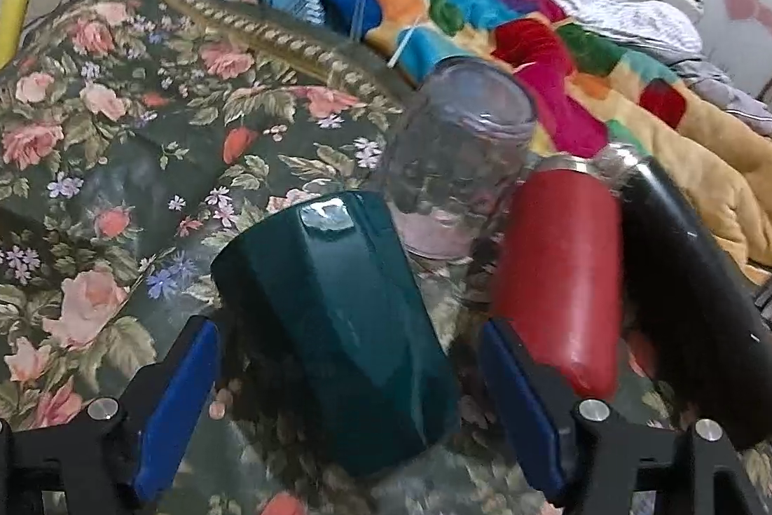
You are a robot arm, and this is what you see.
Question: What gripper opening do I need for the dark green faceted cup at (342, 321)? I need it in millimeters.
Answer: 53 millimeters

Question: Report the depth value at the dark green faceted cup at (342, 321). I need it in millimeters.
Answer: 118 millimeters

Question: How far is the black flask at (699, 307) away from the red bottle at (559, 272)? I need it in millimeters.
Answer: 108 millimeters

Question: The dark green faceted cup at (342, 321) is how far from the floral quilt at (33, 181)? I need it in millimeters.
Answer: 229 millimeters

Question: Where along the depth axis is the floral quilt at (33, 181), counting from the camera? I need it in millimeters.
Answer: 221 millimeters

